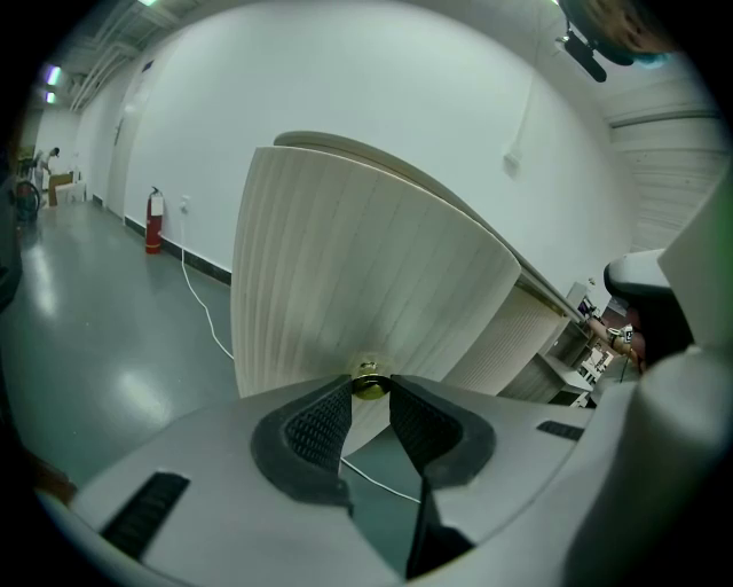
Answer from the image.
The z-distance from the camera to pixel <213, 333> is 61.5 centimeters.
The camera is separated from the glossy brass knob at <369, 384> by 9.7 centimeters.
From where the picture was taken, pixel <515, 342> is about 50.5 centimeters away.
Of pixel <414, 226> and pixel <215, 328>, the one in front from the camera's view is pixel <414, 226>.
